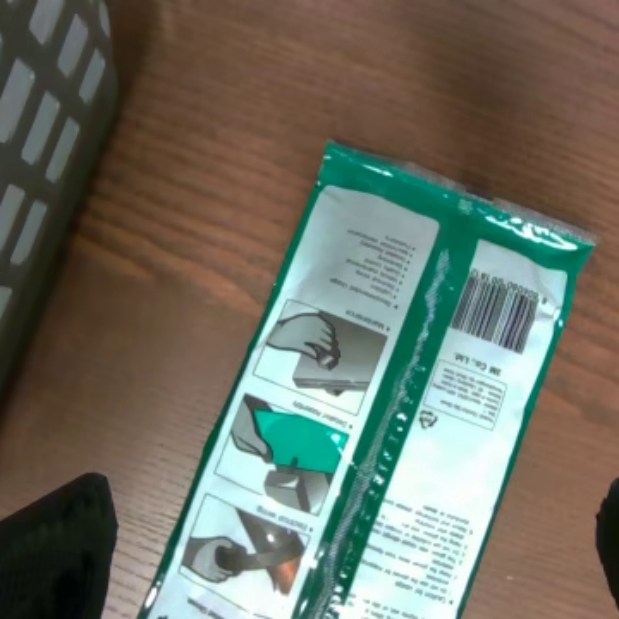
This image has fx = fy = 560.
jaw tip to the pale green packet at (361, 449) distance: 16 centimetres
